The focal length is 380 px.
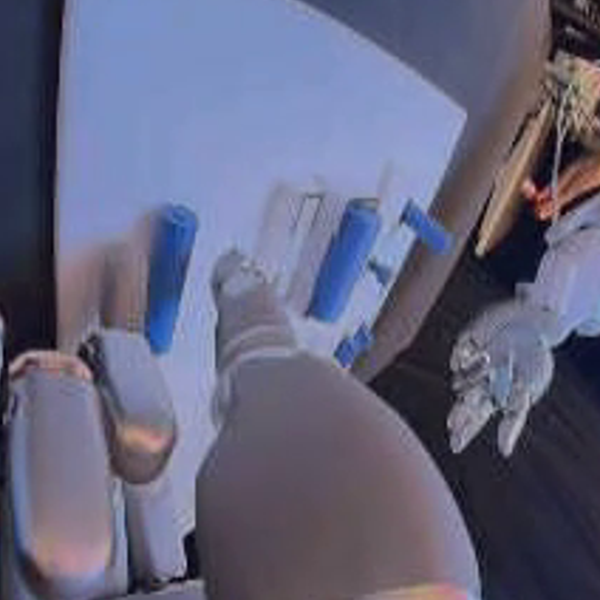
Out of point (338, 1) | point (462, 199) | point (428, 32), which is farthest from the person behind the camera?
point (462, 199)

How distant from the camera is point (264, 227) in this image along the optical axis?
0.626 ft

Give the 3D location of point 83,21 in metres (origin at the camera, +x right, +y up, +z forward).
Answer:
(-0.052, 0.061, 0.081)

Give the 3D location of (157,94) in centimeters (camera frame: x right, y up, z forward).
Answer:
(-4.2, 5.4, 11.1)

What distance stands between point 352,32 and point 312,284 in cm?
11.2

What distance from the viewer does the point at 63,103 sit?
0.086m

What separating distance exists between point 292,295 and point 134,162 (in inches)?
4.92

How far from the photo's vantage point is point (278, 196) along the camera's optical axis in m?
0.187

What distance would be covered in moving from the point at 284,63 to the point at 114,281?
98 millimetres

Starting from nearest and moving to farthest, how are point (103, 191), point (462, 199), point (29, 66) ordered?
point (29, 66), point (103, 191), point (462, 199)

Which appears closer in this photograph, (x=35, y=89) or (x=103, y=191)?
(x=35, y=89)

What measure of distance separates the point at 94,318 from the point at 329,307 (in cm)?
14.1

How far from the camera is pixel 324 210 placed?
0.660ft

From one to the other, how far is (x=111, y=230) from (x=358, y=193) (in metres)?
0.172

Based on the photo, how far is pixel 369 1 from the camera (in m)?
0.176

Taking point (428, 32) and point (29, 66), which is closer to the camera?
point (29, 66)

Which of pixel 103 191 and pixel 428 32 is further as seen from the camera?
pixel 428 32

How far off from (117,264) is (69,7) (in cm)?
7.3

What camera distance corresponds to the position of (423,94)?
0.268 meters

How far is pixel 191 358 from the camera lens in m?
0.192

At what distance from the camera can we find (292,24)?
14.4 cm

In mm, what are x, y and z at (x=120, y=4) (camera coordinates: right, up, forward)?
(-44, 68, 87)

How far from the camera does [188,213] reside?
13.3 cm
